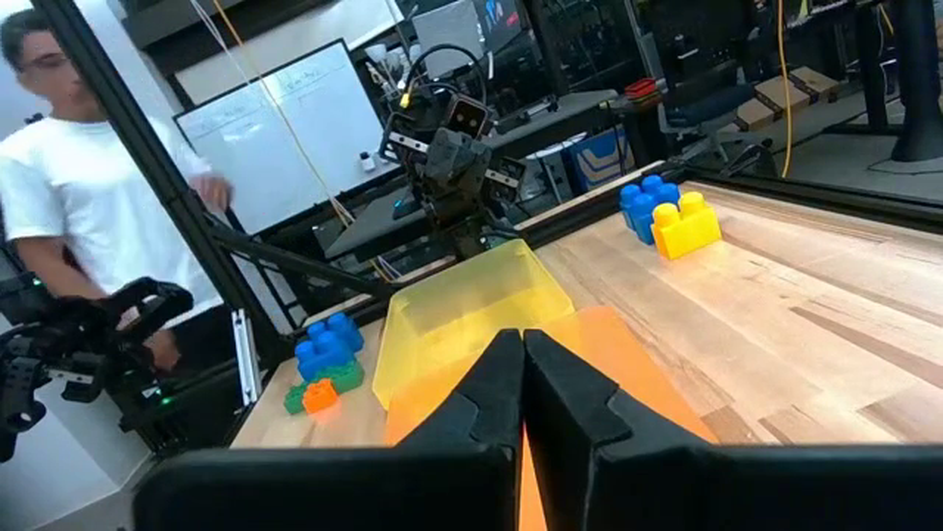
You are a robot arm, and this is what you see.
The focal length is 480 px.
To drag the tiny blue block at (342, 325) away from the yellow block at (685, 230), should I pull it leftward in the picture? yes
In the horizontal range covered by the yellow block at (685, 230) and the tiny blue block at (342, 325), is the yellow block at (685, 230) at the left or right end? right
With y growing downward, would a filter keeping objects whose y is greater than the y of the yellow block at (685, 230) keep the tiny blue block at (342, 325)? yes
If detections are sorted by top-left-origin y in descending order, which comes first, the yellow block at (685, 230) or the tiny blue block at (342, 325)? the tiny blue block
